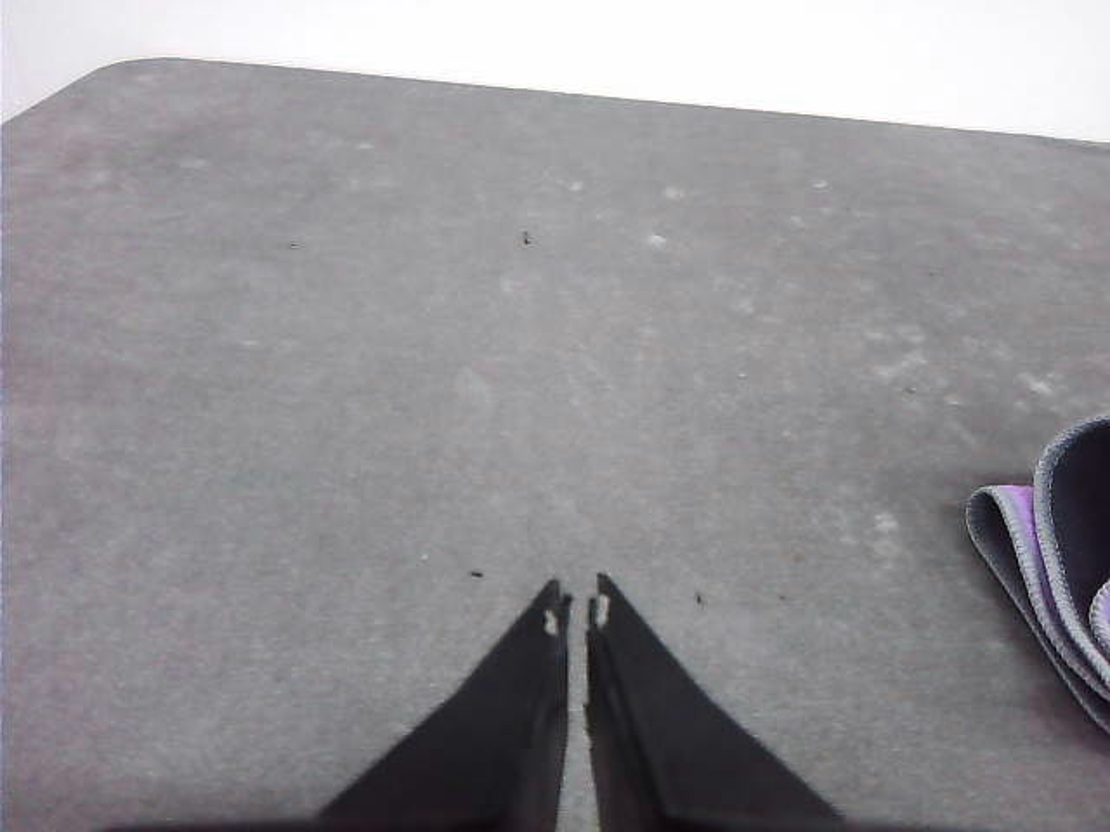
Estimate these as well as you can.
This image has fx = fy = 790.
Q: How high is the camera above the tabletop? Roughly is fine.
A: 20 cm
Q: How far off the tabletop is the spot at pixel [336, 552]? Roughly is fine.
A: 0 cm
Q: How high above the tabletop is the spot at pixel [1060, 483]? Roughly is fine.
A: 3 cm
